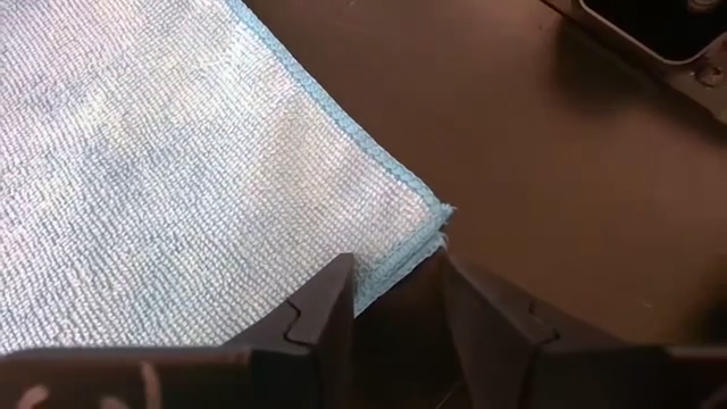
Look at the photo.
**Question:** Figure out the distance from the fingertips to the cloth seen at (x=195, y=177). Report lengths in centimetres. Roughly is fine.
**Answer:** 7cm

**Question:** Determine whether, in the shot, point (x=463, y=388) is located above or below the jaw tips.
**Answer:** below

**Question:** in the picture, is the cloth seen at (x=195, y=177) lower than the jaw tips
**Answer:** no

